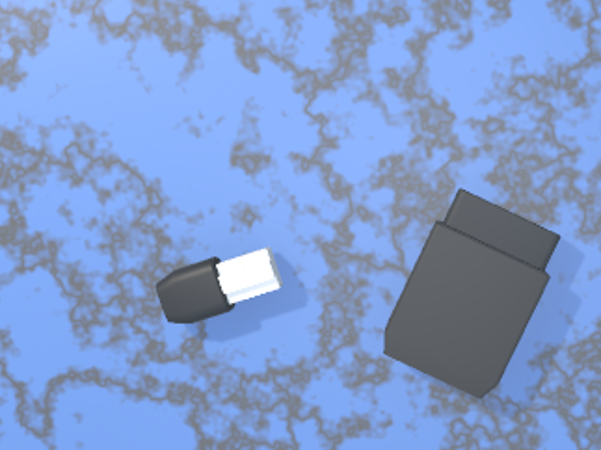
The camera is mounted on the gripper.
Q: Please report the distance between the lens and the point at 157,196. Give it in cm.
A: It's roughly 30.2 centimetres from the lens.
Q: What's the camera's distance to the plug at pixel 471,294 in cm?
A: That's 28.0 centimetres.
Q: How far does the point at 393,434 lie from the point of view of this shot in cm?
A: I'd estimate 29.8 centimetres.
